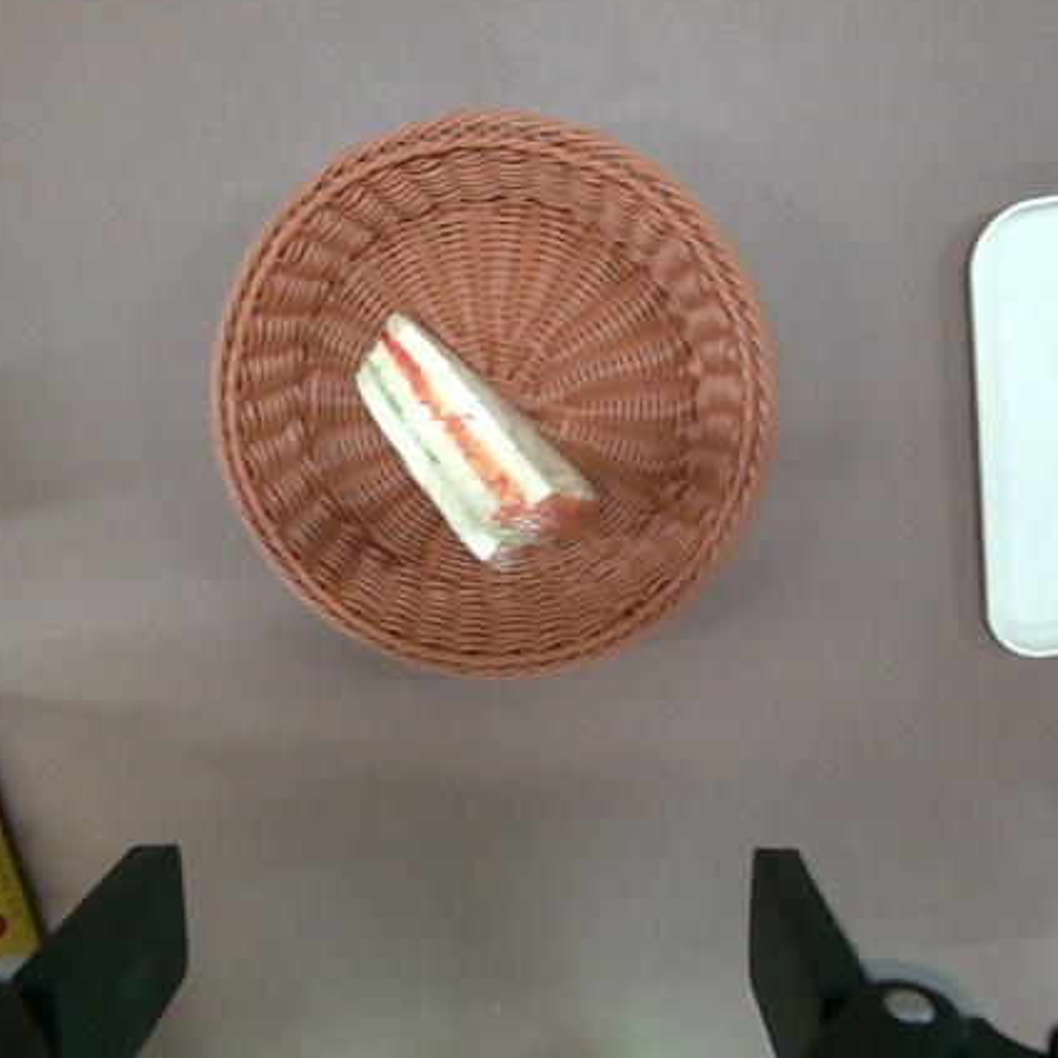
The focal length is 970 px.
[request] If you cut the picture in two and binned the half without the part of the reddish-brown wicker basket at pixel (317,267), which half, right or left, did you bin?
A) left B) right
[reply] B
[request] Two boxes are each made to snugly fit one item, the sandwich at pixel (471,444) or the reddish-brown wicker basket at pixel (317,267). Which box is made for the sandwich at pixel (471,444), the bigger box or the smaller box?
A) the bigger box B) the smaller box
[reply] B
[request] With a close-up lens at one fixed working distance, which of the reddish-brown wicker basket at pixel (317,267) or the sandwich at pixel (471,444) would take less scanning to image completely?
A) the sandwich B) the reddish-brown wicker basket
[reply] A
